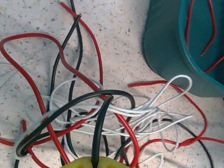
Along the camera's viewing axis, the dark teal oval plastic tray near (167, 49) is 0.214 m out.
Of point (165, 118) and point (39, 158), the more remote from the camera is point (165, 118).
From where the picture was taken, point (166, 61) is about 0.226 m away.
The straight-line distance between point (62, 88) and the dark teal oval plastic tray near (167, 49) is 0.114 m.
